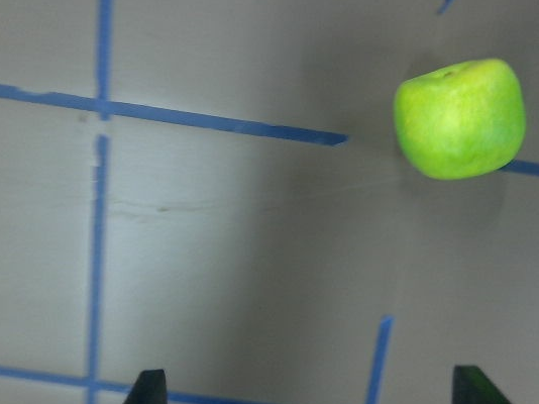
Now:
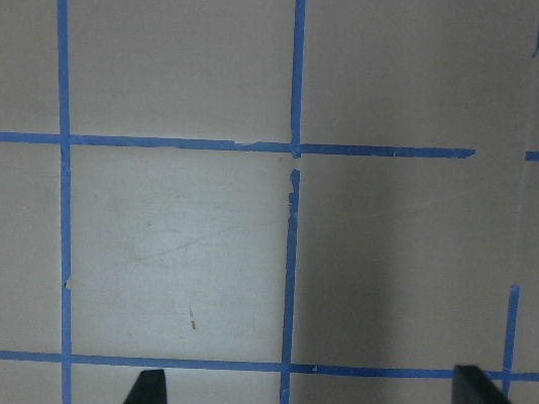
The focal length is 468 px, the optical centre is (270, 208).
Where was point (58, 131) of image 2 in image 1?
out of view
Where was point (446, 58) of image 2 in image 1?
[318, 1]
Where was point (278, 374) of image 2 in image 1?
[76, 393]
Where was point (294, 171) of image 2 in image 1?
[99, 136]
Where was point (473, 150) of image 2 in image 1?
[345, 136]
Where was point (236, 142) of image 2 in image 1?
[22, 90]
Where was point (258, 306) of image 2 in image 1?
[52, 309]
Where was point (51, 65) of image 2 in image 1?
out of view
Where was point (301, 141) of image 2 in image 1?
[109, 98]
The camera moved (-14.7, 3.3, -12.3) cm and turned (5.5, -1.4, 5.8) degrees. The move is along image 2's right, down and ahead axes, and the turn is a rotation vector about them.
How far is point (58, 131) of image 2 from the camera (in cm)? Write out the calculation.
Same point in image 1: out of view, so can't triangulate
Depth by eye ≈ 48.4 cm
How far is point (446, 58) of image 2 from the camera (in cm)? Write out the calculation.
Same point in image 1: (318, 1)
Lens distortion: small
Corrected for the turn = (318, 1) rotated by (-5.5, 1.4, -5.8) degrees = (309, 48)
Disparity in x = 309 - 446 = -137 px
Pixels from centre = 309 - 270 = 39 px
Depth = (focal length · move right - pixels from centre · move ahead) / disparity = (468 · (-14.7) - 39 · (-12.3)) / (-137) = (-6879.6 - (-479.7)) / (-137) = -6399.9 / (-137) = 46.7 cm
